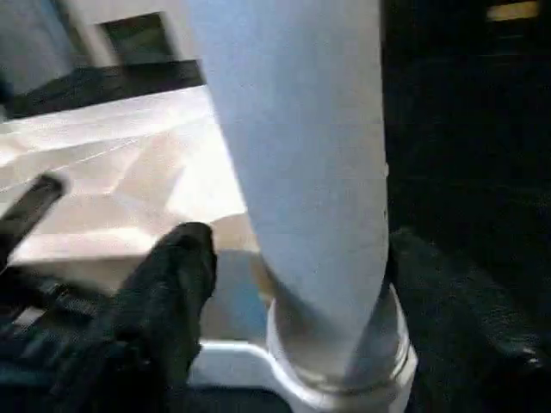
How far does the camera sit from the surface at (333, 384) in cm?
roughly 11.0 centimetres
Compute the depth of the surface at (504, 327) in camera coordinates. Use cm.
roughly 6.4 centimetres
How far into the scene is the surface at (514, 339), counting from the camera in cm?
roughly 6.2 centimetres
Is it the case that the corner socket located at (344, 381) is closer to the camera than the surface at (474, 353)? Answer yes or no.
no
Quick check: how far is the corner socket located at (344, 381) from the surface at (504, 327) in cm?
roughly 6.0 centimetres
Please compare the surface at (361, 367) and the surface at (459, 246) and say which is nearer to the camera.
the surface at (361, 367)
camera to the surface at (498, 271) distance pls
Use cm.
roughly 21.2 centimetres
